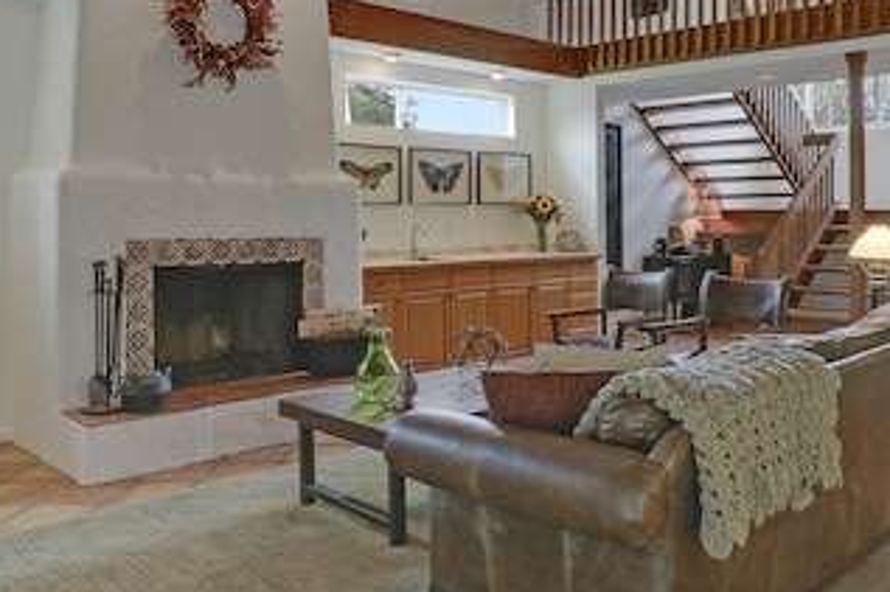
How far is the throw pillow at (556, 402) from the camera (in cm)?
232.6
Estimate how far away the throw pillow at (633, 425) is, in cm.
211.1
